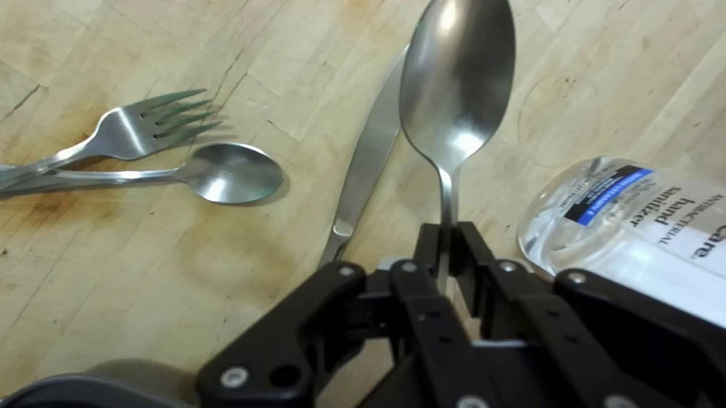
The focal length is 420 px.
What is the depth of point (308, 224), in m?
0.27
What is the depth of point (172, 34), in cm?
21.4
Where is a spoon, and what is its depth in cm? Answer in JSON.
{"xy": [460, 58], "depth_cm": 15.7}
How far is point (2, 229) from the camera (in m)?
0.22
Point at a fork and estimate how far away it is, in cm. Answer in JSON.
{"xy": [139, 128], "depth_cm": 21.8}
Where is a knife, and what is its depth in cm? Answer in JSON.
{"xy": [379, 134], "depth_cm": 26.2}
